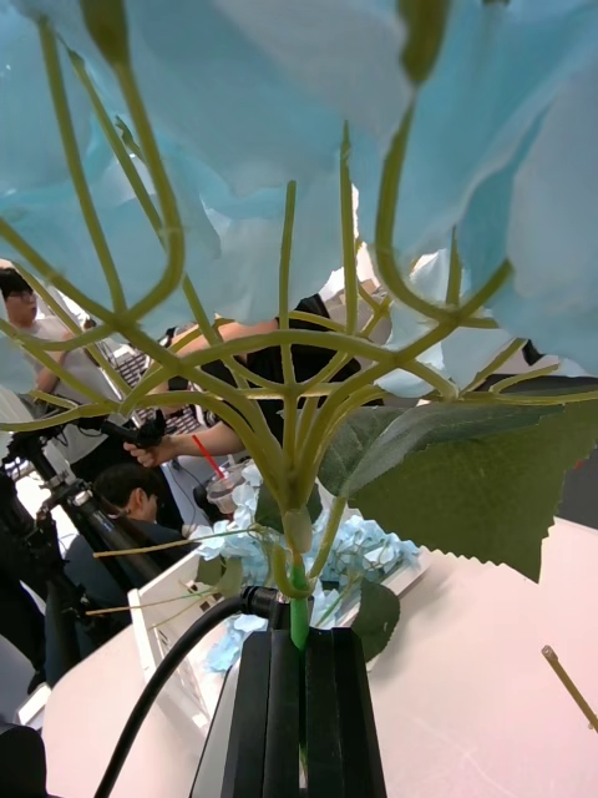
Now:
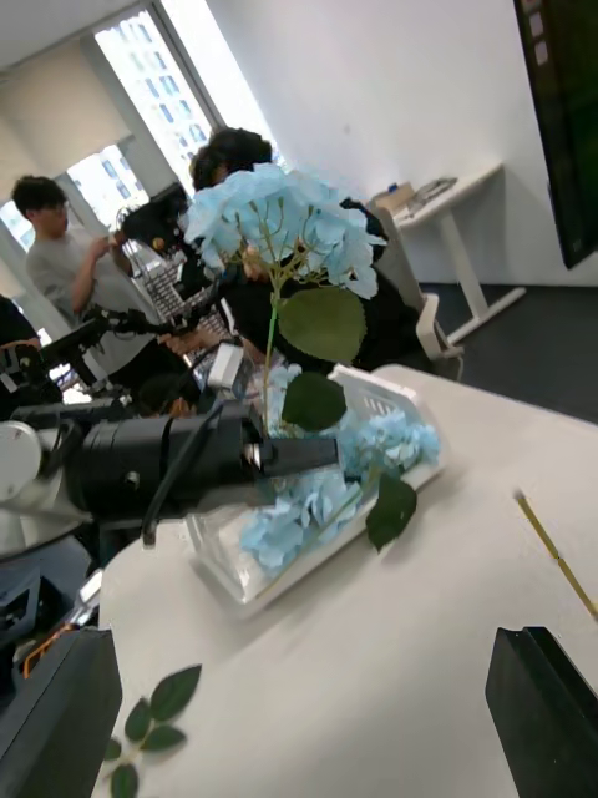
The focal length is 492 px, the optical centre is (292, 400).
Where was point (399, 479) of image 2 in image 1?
[379, 584]
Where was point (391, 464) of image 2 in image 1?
[371, 568]
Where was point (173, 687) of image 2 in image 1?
out of view
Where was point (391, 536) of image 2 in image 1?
[375, 651]
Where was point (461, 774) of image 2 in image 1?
out of view
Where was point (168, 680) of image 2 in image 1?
out of view
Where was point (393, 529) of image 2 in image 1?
[376, 643]
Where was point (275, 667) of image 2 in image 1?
out of view
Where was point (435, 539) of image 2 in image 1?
[423, 652]
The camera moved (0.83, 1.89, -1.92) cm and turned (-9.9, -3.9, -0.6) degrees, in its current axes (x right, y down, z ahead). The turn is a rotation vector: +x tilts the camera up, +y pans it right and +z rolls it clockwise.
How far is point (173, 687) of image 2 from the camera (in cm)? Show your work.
Match in image 1: out of view, so can't triangulate
Depth ~ 58.6 cm
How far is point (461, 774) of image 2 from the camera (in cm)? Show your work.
Match in image 1: out of view, so can't triangulate
Depth ~ 37.5 cm
